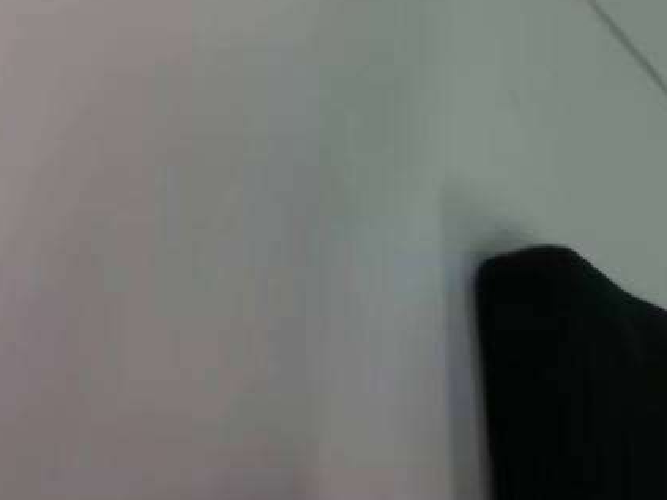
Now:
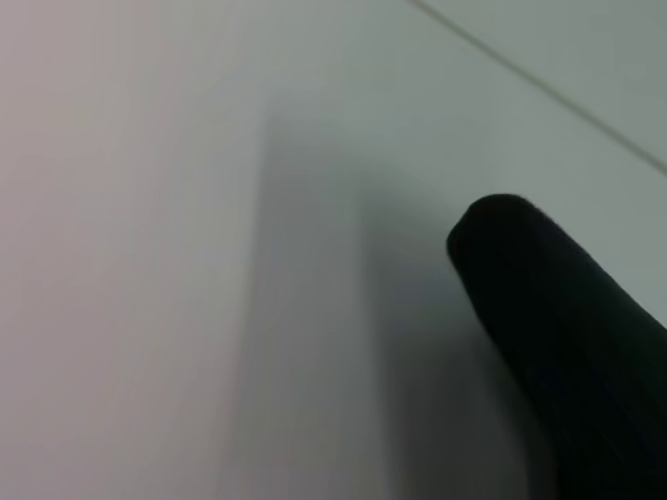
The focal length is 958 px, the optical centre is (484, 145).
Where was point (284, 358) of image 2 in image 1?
[242, 88]
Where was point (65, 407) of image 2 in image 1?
[18, 61]
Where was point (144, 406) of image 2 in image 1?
[98, 86]
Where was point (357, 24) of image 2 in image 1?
out of view
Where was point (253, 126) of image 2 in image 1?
out of view
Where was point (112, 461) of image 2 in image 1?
[60, 128]
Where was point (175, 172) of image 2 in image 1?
out of view
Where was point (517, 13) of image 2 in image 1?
out of view
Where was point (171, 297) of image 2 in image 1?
out of view
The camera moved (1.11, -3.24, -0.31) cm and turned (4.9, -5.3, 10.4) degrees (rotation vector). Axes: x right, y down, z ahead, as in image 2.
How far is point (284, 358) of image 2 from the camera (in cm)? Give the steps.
Match in image 1: (242, 88)
Lens distortion: small
Corrected for the turn = (242, 88) rotated by (-4.9, 5.3, -10.4) degrees = (335, 206)
Disparity in y = 206 - 358 = -152 px
Pixels from centre = 206 - 145 = 61 px
Depth = (focal length * move down - pixels from centre * move ahead) / disparity = (958 * (-3.24) - 61 * (-0.31)) / (-152) = (-3103.92 - (-18.91)) / (-152) = -3085.01 / (-152) = 20.3 cm
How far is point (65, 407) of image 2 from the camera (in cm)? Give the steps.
Match in image 1: (18, 61)
Lens distortion: small
Corrected for the turn = (18, 61) rotated by (-4.9, 5.3, -10.4) degrees = (123, 219)
Disparity in y = 219 - 407 = -188 px
Pixels from centre = 219 - 145 = 74 px
Depth = (focal length * move down - pixels from centre * move ahead) / disparity = (958 * (-3.24) - 74 * (-0.31)) / (-188) = (-3103.92 - (-22.94)) / (-188) = -3080.98 / (-188) = 16.4 cm
